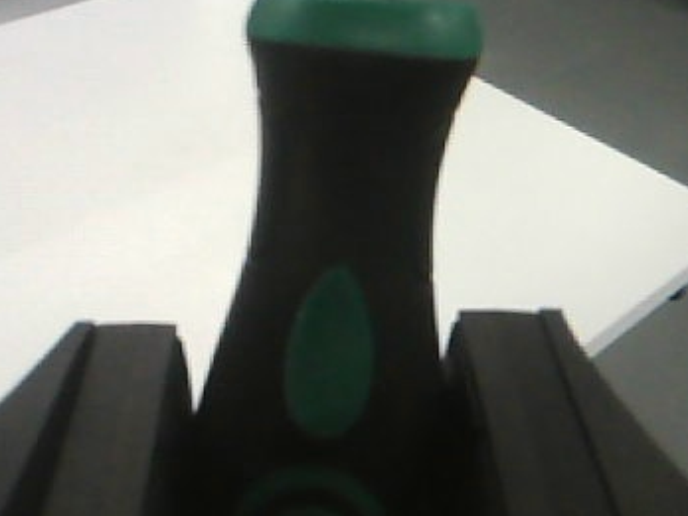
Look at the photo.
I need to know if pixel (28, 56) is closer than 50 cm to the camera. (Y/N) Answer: N.
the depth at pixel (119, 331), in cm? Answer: Around 10.7 cm.
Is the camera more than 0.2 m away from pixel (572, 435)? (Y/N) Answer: N.
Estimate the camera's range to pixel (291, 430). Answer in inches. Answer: Around 3.9 in.
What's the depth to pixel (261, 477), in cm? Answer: Around 9.9 cm.
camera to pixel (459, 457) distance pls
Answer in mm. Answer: Around 99 mm.
